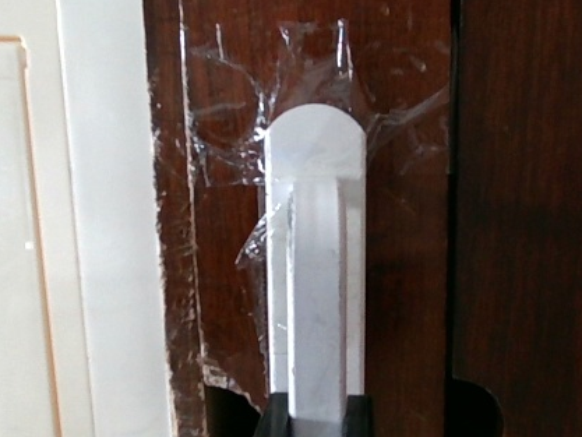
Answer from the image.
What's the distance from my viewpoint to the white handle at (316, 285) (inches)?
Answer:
5.4 inches.
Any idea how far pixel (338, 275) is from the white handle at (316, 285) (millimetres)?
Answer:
6 millimetres.
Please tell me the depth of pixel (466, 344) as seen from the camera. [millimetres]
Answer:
179 millimetres.
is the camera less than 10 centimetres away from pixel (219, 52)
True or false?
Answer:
False.
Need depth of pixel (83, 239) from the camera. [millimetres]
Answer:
189 millimetres.
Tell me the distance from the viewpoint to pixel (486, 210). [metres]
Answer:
0.170 metres.
